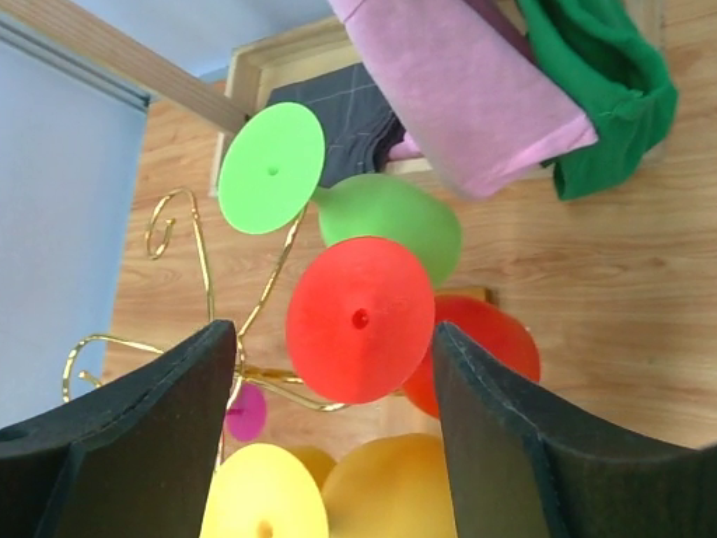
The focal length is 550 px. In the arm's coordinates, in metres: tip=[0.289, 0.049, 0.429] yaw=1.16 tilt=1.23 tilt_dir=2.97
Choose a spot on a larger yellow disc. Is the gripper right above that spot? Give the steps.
Larger yellow disc: at (265, 528)
Where the gripper would land: (608, 401)
Error right in the image ~ -0.095 m
Error up in the image ~ -0.068 m
Image right, in the arm's axes = (cos(yaw), sin(yaw)) = (cos(1.16), sin(1.16)) = (0.399, 0.917)
Image up, in the arm's axes = (-sin(yaw), cos(yaw)) = (-0.917, 0.399)
Move = error right * image right + error up * image up = -0.095 * (0.399, 0.917) + (-0.068) * (-0.917, 0.399) = (0.024, -0.114) m
Goal = tip + move = (0.289, 0.049) + (0.024, -0.114) = (0.313, -0.065) m
Length of the move = sqrt(0.024**2 + (-0.114)**2) = 0.116 m
Lined up (within 0.02 m)? 0.116 >= 0.02, so no
